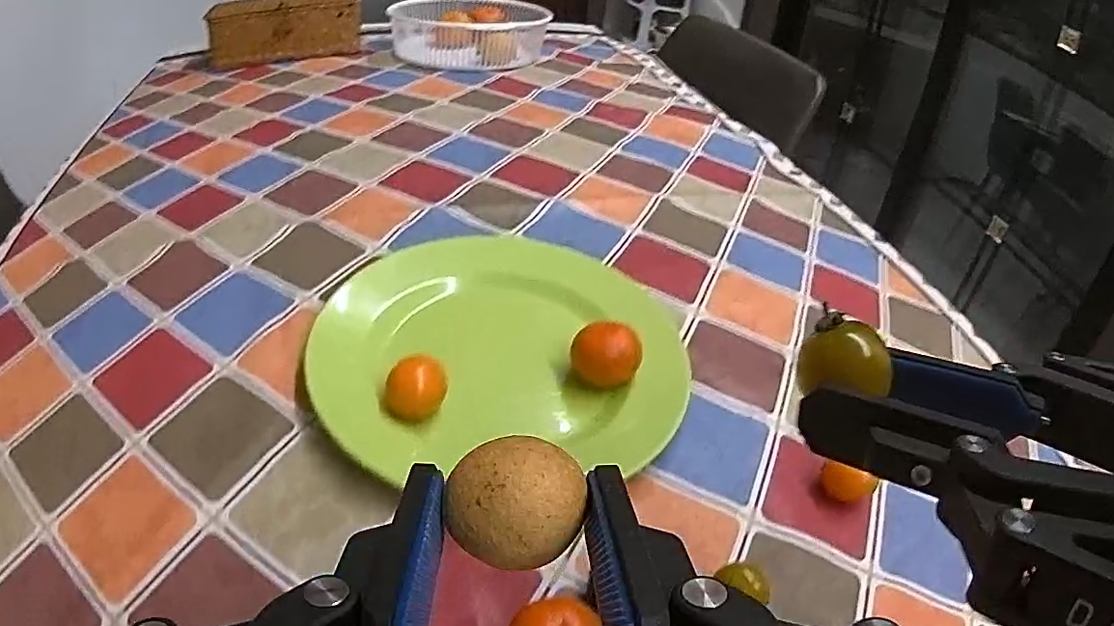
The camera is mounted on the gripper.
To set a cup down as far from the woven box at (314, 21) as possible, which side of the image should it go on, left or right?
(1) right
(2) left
(1) right

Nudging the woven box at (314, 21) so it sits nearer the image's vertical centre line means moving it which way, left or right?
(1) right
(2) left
(1) right

